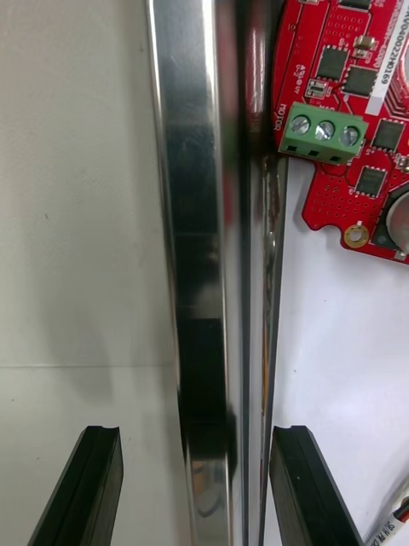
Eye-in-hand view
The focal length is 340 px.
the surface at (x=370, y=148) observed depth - 7.8 cm
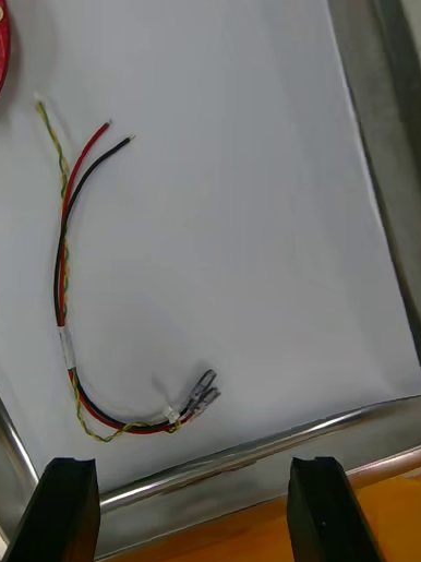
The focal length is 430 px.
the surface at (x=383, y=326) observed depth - 22.4 cm
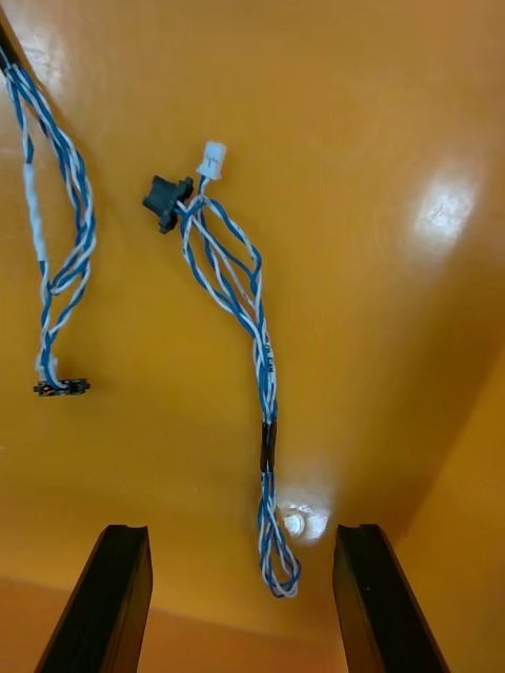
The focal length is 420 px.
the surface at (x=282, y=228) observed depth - 11.7 cm
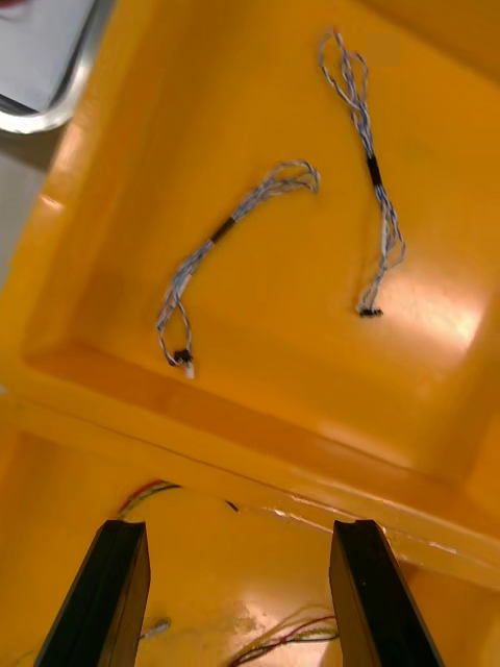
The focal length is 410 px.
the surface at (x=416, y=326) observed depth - 28.5 cm
